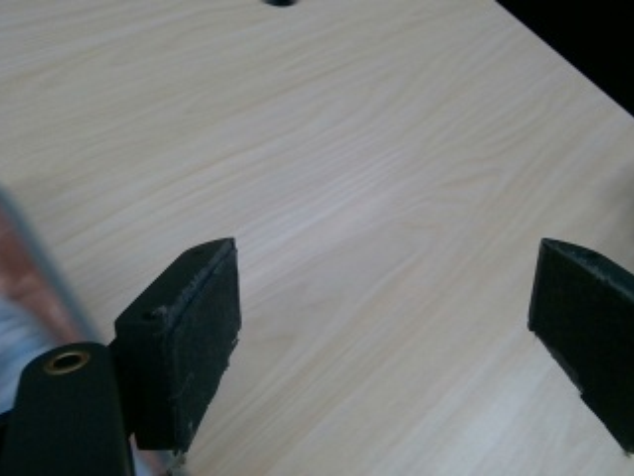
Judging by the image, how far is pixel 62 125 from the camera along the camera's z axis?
311mm

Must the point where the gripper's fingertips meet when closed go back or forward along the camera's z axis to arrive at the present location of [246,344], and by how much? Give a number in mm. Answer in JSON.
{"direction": "forward", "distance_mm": 149}

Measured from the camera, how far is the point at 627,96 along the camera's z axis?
53.4cm

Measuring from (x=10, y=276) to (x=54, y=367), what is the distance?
218 mm

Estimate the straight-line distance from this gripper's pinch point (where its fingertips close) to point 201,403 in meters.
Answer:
0.06

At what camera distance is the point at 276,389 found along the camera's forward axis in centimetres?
25.2

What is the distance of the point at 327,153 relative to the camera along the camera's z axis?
34.6 centimetres

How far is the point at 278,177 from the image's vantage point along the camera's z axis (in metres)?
0.33

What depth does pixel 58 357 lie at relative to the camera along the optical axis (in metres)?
0.07

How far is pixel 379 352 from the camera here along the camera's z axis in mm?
274

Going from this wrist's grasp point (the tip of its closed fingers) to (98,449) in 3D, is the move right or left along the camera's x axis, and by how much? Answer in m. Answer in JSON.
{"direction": "left", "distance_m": 0.043}

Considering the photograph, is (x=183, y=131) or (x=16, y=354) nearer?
(x=16, y=354)

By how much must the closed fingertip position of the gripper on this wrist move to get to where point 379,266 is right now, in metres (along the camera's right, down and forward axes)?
(0.027, 0.013, 0.192)

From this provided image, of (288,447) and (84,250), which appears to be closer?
(288,447)

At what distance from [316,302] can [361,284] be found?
35mm

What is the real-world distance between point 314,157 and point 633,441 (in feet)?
0.97

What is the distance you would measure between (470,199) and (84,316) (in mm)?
288

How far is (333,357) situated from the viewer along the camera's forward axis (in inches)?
10.49

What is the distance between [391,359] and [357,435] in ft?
0.17

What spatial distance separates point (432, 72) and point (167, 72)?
0.819 ft

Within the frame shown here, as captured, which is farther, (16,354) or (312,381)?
(312,381)

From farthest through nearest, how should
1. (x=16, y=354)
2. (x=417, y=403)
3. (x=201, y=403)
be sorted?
(x=417, y=403) > (x=16, y=354) > (x=201, y=403)

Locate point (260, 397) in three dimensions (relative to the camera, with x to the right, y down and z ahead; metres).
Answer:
(-0.032, 0.091, 0.249)

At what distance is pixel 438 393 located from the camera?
0.27m

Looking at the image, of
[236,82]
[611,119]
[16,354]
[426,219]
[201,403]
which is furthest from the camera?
[611,119]

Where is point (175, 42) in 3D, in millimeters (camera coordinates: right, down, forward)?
(-119, -165, 371)

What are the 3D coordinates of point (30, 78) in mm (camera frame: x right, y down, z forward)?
(-206, -115, 325)
